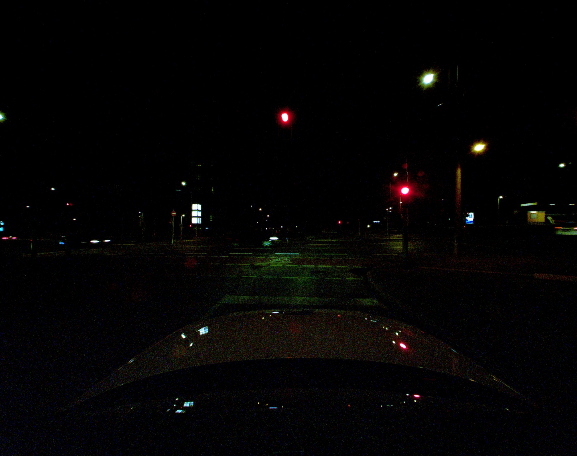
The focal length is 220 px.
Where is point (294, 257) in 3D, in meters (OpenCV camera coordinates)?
(0.09, 1.64, 11.83)

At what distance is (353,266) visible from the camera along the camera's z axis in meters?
8.99

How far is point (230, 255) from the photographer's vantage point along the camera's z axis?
1247 cm

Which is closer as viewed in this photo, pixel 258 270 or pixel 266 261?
pixel 258 270

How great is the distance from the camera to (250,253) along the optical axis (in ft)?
44.2

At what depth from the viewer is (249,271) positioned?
7833 millimetres

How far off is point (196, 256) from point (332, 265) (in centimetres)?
785

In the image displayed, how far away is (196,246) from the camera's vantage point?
21.1 metres

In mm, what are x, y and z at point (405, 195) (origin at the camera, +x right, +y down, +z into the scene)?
(4464, -1215, 8502)

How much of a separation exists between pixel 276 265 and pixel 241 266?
144 cm

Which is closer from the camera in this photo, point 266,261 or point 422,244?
point 266,261

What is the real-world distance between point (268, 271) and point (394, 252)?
9317 mm

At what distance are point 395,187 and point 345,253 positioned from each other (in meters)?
41.3

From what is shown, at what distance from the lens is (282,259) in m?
10.7

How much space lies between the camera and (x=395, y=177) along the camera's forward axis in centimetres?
4876

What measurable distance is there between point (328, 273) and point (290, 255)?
5468 millimetres

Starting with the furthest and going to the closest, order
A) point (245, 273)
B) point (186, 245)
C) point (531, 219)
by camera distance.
point (531, 219) → point (186, 245) → point (245, 273)

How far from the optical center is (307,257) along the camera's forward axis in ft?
37.6

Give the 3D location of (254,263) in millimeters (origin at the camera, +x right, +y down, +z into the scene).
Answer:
(-1663, 1609, 9496)

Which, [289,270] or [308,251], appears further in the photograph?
[308,251]

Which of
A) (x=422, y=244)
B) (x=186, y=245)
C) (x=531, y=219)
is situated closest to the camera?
(x=422, y=244)

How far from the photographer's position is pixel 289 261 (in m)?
10.4

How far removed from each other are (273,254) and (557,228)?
23228 mm
